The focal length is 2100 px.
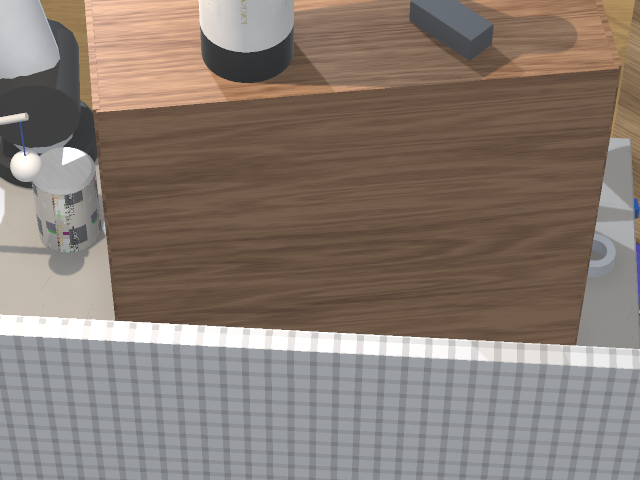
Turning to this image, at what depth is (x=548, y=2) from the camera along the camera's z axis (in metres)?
2.04

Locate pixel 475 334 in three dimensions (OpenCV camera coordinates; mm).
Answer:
(167, 102, 2265)

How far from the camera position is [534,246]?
2.16 metres

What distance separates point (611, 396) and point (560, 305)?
604 mm

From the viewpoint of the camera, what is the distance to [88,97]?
115.13 inches

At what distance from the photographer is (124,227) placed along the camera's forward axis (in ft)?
6.77

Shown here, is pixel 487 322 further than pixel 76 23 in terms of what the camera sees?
No

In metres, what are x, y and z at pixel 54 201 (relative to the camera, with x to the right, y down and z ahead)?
(-0.302, -0.044, 2.392)

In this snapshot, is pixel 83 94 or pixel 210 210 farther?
pixel 83 94

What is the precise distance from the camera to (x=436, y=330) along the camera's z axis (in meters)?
2.25

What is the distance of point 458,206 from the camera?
210.1cm

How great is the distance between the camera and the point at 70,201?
2393mm

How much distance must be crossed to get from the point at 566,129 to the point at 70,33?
72.4 cm

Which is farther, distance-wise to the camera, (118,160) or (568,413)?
(118,160)

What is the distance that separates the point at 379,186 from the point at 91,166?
469 mm

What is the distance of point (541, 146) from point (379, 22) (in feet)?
0.66

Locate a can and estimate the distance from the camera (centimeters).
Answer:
(67,200), 239.1 centimeters

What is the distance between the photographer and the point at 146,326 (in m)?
1.64
